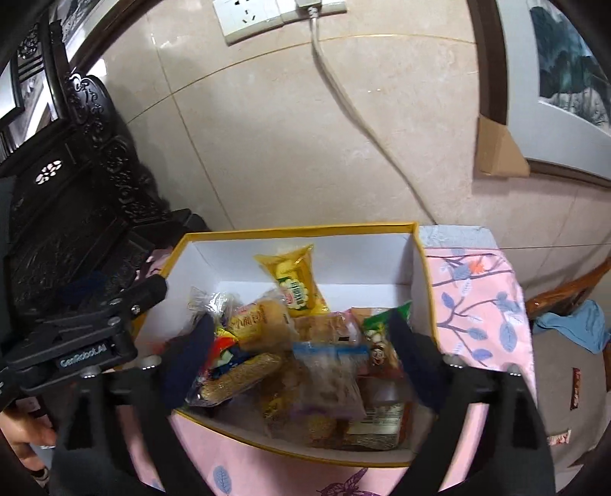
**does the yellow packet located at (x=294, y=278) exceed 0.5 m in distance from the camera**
no

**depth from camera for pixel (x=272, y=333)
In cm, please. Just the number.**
24.0

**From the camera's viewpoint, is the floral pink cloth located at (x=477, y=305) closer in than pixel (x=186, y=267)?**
yes

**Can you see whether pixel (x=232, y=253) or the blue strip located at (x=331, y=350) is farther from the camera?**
pixel (x=232, y=253)

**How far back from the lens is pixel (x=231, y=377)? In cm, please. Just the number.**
21.8

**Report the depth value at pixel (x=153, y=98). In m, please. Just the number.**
0.292

